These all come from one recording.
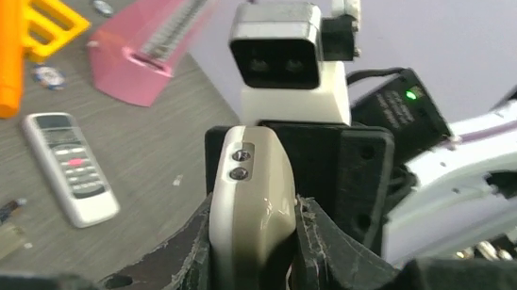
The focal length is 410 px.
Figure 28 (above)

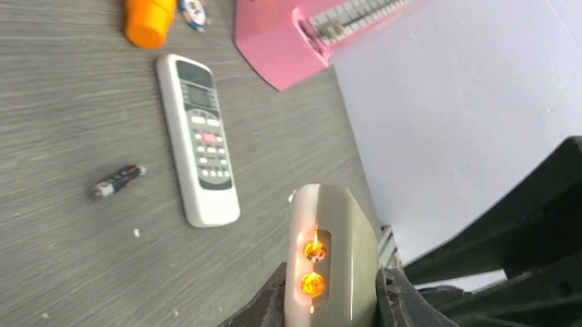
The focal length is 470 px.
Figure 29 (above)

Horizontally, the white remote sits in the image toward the left.
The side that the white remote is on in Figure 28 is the left.
